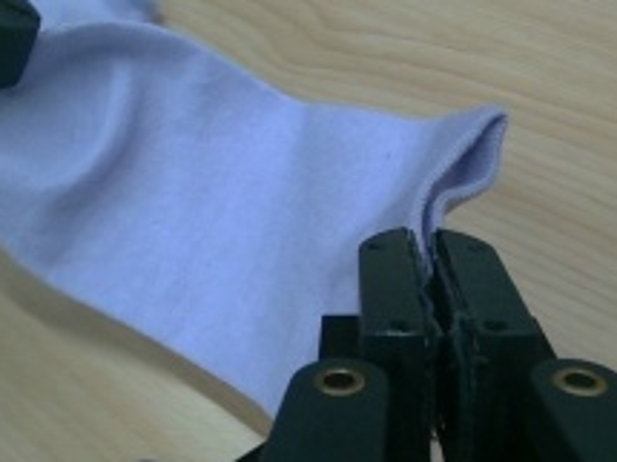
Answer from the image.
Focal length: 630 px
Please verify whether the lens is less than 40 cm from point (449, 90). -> Yep
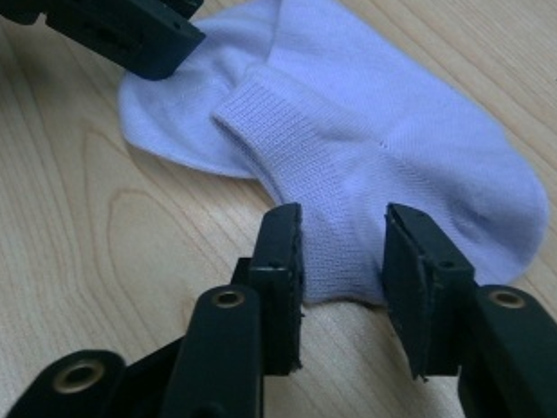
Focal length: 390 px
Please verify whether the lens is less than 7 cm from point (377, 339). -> Nope
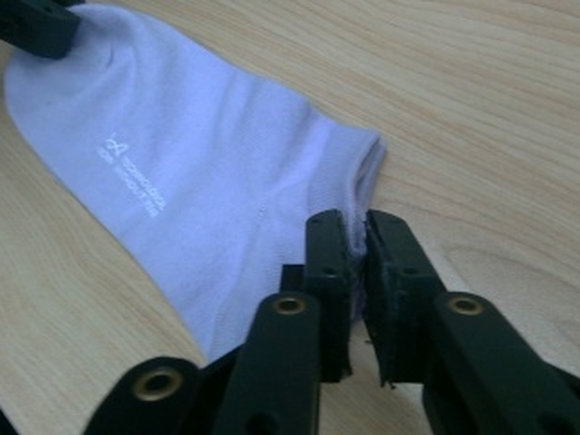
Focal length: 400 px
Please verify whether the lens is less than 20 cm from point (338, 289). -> Yep
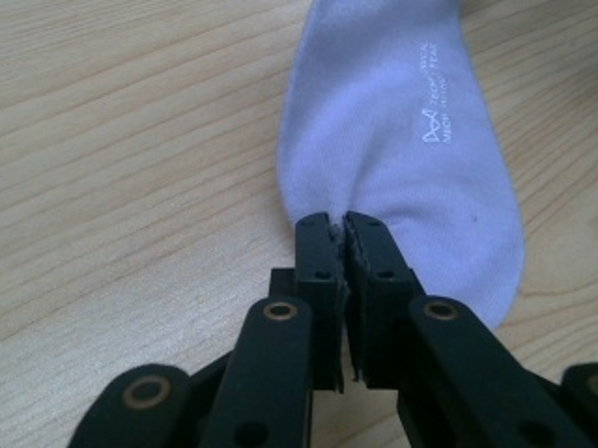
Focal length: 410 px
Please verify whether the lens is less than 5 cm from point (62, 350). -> Nope
